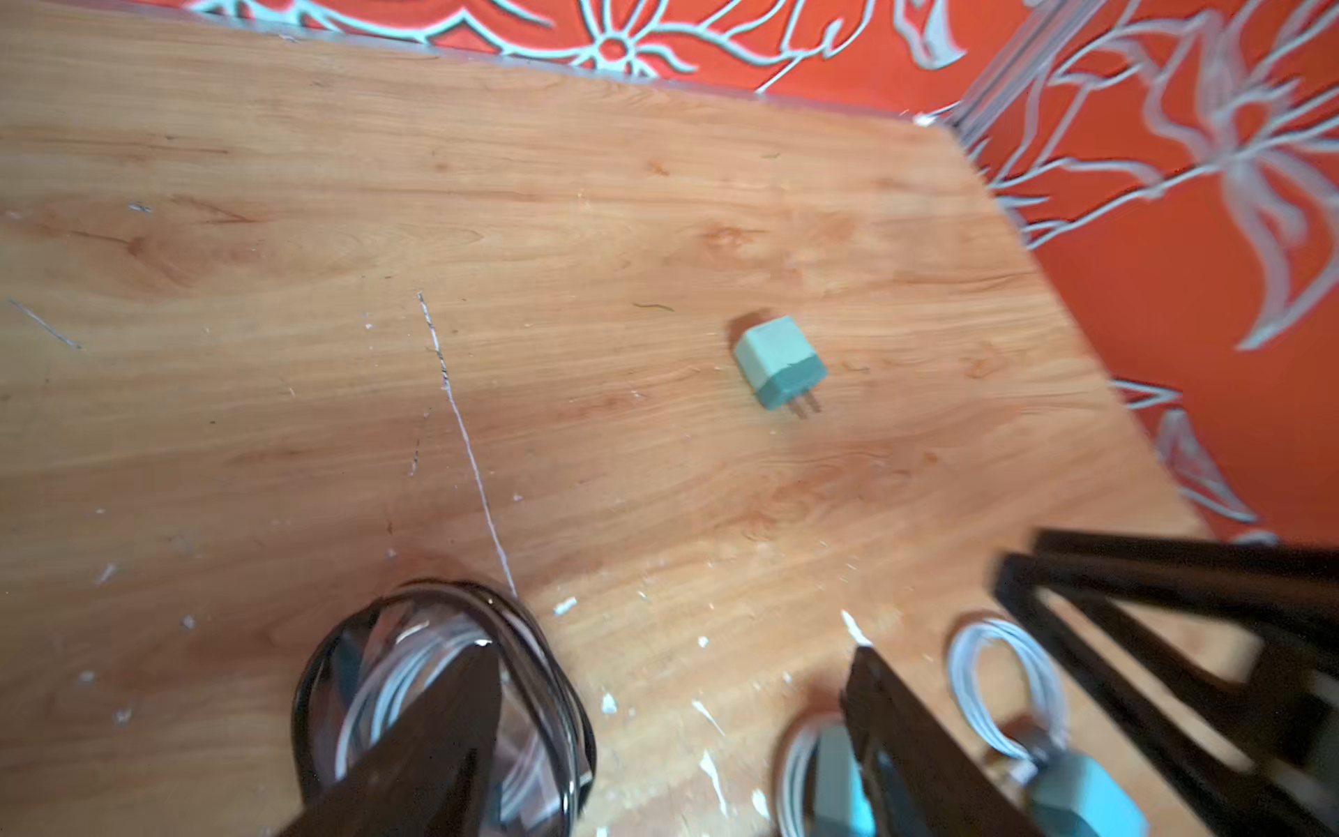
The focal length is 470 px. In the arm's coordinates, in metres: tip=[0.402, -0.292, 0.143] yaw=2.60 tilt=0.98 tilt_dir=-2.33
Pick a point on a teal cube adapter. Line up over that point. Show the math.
Teal cube adapter: at (778, 361)
Going straight down, the gripper lands at: (589, 666)
Error right in the image ≈ 0.098 m
Error up in the image ≈ 0.152 m
Image right, in the arm's axes = (cos(yaw), sin(yaw)) = (cos(2.60), sin(2.60)) = (-0.857, 0.516)
Image up, in the arm's axes = (-sin(yaw), cos(yaw)) = (-0.516, -0.857)
Move = error right × image right + error up × image up = 0.098 × (-0.857, 0.516) + 0.152 × (-0.516, -0.857) = (-0.162, -0.080) m
Goal = tip + move = (0.402, -0.292) + (-0.162, -0.080) = (0.240, -0.372) m
Distance to move = √((-0.162)² + (-0.080)²) = 0.181 m
Lined up to begin with (within 0.02 m)? 0.181 ≥ 0.02, so no
